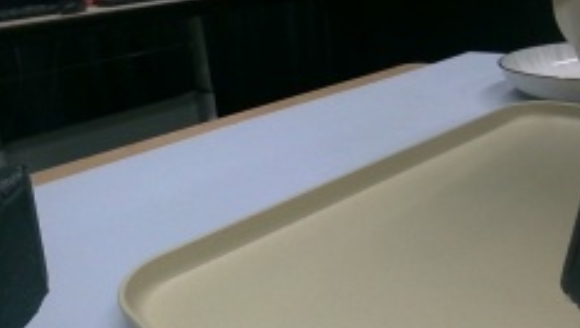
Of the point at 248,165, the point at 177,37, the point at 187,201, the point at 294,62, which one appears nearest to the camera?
the point at 187,201

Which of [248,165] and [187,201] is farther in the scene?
[248,165]

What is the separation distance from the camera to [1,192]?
8.0cm

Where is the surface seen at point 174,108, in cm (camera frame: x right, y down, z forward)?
(-41.0, -19.3, 189.7)

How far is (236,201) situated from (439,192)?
0.127m

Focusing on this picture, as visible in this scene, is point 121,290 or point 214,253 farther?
point 214,253

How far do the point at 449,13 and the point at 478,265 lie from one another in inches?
37.29

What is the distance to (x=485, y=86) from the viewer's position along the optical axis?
57.6 cm

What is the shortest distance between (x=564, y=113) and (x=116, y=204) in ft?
1.151

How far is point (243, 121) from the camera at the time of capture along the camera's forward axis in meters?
0.527

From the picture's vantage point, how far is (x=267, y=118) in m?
0.531

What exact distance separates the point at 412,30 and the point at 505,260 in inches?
41.57

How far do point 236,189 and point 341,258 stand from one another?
125 mm

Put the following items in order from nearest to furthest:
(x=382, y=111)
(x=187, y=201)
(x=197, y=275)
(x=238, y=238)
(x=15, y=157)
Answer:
(x=197, y=275)
(x=238, y=238)
(x=187, y=201)
(x=382, y=111)
(x=15, y=157)

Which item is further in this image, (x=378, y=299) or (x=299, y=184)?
(x=299, y=184)

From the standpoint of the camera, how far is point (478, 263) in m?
0.248

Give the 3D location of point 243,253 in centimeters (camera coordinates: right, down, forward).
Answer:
(-2.4, 4.7, 27.3)

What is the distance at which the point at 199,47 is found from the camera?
1730 mm

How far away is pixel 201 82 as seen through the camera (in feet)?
5.850

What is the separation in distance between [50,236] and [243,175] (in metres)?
0.138

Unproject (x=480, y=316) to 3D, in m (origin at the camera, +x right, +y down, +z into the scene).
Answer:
(0.076, 0.061, 0.211)

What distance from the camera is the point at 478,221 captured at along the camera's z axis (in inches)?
11.33

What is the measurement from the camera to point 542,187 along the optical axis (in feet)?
1.054
